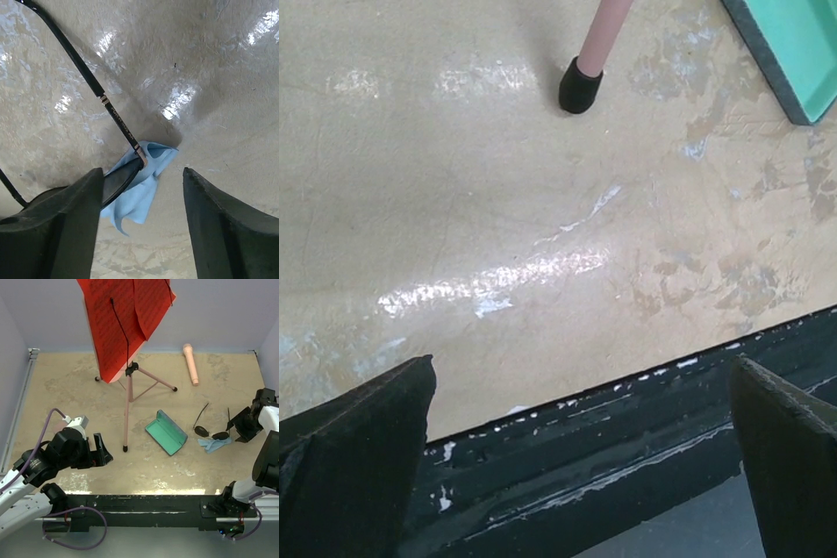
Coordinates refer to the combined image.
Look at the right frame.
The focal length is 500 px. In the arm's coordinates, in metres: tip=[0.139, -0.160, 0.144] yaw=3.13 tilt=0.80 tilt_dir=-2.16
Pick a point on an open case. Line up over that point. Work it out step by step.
Open case: at (816, 46)
Spot straight below the gripper: (464, 283)
Error right in the picture ≈ 0.250 m
Error up in the picture ≈ 0.149 m
Picture right, in the arm's axes = (cos(yaw), sin(yaw)) = (cos(3.13), sin(3.13)) = (-1.000, 0.012)
Picture up, in the arm's axes = (-sin(yaw), cos(yaw)) = (-0.012, -1.000)
Move = error right * picture right + error up * picture up = 0.250 * (-1.000, 0.012) + 0.149 * (-0.012, -1.000) = (-0.252, -0.146) m
Target = tip + move = (0.139, -0.160) + (-0.252, -0.146) = (-0.113, -0.306) m
Distance to move = sqrt((-0.252)^2 + (-0.146)^2) = 0.291 m
Lined up already (within 0.02 m)? 0.291 >= 0.02, so no
